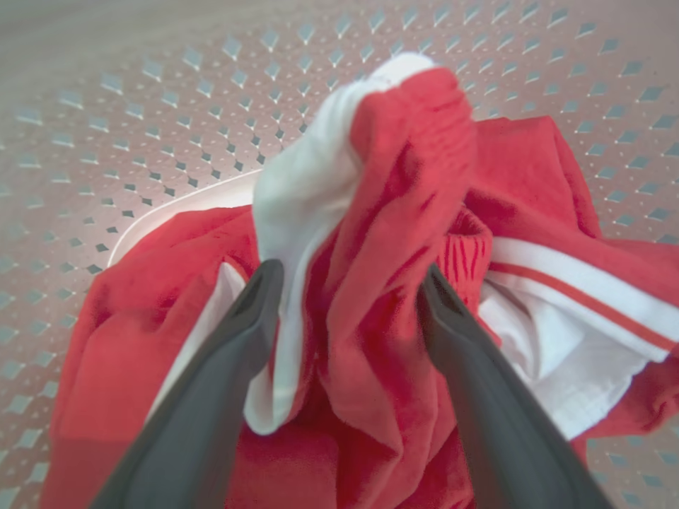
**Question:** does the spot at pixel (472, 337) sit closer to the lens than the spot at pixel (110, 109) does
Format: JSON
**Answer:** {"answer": true}

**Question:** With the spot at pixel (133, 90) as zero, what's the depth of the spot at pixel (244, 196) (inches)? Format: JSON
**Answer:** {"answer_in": 3.1}

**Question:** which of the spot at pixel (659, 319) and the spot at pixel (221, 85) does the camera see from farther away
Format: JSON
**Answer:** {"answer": "spot at pixel (221, 85)"}

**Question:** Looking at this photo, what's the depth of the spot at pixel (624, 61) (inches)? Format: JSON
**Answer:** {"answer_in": 4.8}

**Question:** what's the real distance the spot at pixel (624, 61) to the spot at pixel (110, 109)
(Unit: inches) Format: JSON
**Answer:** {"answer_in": 7.4}

